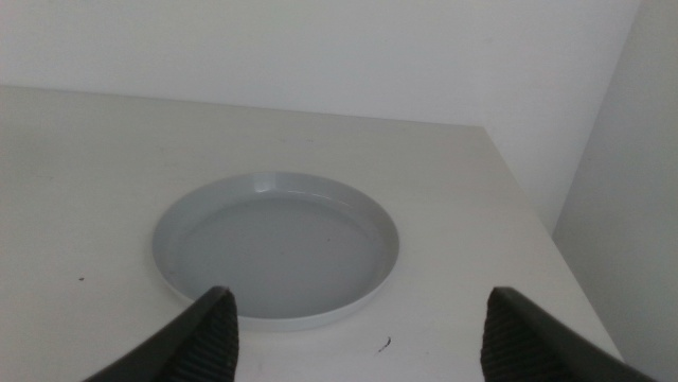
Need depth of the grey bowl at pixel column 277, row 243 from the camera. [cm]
39.5 cm.
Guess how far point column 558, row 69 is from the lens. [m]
0.615 m.
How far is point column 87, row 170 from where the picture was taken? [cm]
46.9 cm.
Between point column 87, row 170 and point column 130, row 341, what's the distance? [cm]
23.3 cm.
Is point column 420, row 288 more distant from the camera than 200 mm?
Yes.
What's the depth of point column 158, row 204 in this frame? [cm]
43.1 cm.
